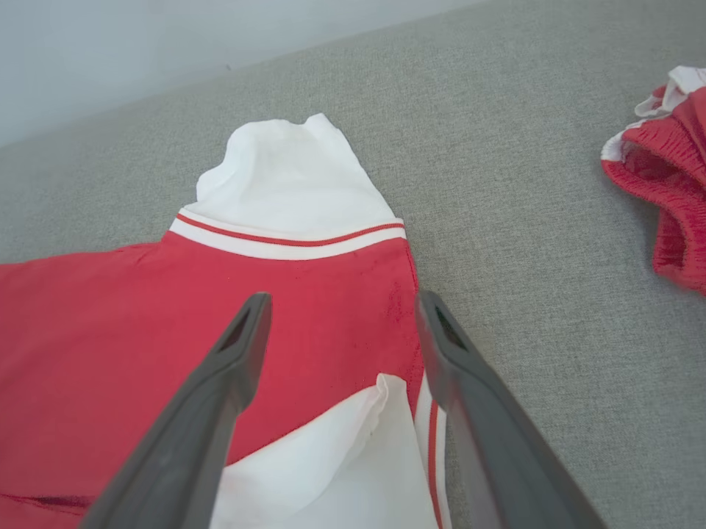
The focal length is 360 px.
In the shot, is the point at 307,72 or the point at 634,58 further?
the point at 307,72

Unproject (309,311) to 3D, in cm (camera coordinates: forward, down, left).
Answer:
(21.2, 2.8, 2.6)

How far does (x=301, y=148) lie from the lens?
261mm

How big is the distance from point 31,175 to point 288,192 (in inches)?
11.62

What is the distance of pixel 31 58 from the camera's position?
0.499 meters

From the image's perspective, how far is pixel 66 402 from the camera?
0.227 metres

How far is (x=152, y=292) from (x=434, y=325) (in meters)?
0.220

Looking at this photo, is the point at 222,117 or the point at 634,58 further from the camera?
the point at 222,117

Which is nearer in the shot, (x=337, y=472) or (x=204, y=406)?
(x=204, y=406)

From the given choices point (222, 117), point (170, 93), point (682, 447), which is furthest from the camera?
point (170, 93)

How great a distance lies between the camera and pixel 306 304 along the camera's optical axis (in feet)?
0.703

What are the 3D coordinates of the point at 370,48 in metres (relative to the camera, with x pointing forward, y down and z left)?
(0.322, -0.186, -0.015)

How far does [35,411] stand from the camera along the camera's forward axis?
0.229m

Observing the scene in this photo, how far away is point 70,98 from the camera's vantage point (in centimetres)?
55.9

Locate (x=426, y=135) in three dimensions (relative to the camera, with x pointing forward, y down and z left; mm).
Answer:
(254, -88, -50)

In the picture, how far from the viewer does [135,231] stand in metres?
0.276

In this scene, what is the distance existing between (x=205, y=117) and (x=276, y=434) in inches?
10.84

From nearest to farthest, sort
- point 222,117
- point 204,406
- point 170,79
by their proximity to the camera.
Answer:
point 204,406 → point 222,117 → point 170,79

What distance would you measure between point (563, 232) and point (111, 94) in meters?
0.650

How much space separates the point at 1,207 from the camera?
0.340 m

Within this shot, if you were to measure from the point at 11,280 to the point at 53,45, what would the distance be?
394 millimetres

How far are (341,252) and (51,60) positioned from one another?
1.884 ft

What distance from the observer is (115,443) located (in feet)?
0.686
